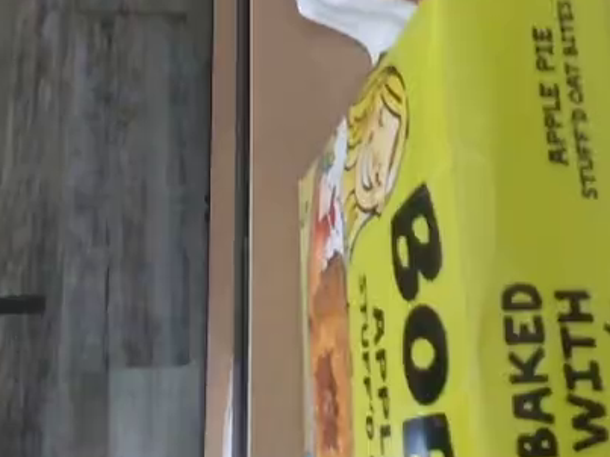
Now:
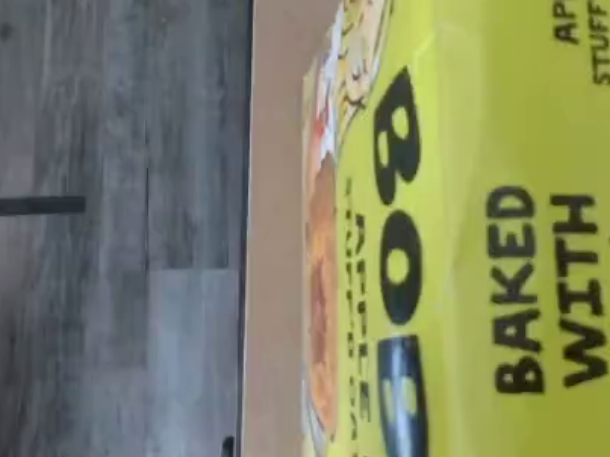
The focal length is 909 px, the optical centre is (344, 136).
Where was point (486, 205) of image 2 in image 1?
[501, 300]
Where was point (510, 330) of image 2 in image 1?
[528, 405]
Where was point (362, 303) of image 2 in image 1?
[383, 388]
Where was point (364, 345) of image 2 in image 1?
[386, 426]
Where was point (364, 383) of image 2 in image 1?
out of view
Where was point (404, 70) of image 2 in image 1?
[423, 185]
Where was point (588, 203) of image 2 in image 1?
[584, 297]
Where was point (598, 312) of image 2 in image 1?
[598, 388]
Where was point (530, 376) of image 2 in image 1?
[545, 443]
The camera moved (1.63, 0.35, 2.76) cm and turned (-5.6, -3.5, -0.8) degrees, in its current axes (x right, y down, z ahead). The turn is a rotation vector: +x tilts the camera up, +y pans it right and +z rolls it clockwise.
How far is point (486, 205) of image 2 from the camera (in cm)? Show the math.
In image 1: (501, 300)
Lens distortion: small
Without the rotation = (501, 300) rotated by (5.6, 3.5, 0.8) degrees = (555, 214)
Parallax in x = 555 - 486 = 69 px
Pixels from centre = 555 - 344 = 211 px
Depth = (focal length · move right - pixels from centre · move ahead) / parallax = (909 · 1.63 - 211 · 2.76) / 69 = (1481.67 - 582.36) / 69 = 899.31 / 69 = 13.0 cm
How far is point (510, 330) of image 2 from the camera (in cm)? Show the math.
In image 1: (528, 405)
Lens distortion: small
Without the rotation = (528, 405) rotated by (5.6, 3.5, 0.8) degrees = (578, 317)
Parallax in x = 578 - 510 = 68 px
Pixels from centre = 578 - 344 = 234 px
Depth = (focal length · move right - pixels from centre · move ahead) / parallax = (909 · 1.63 - 234 · 2.76) / 68 = (1481.67 - 645.84) / 68 = 835.83 / 68 = 12.3 cm
